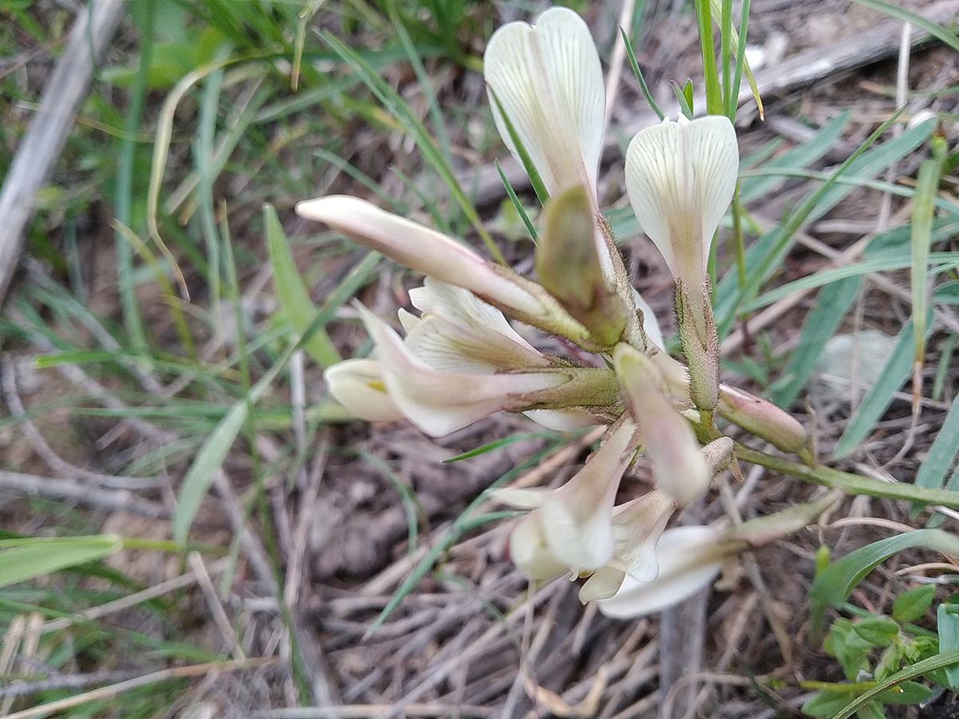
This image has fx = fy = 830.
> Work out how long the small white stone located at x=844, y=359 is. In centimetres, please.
1 cm
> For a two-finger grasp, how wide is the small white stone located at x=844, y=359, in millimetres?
8 mm
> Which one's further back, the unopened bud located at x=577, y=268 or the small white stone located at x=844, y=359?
the small white stone
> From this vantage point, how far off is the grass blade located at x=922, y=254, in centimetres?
8 cm
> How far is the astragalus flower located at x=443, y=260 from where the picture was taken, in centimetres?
7 cm
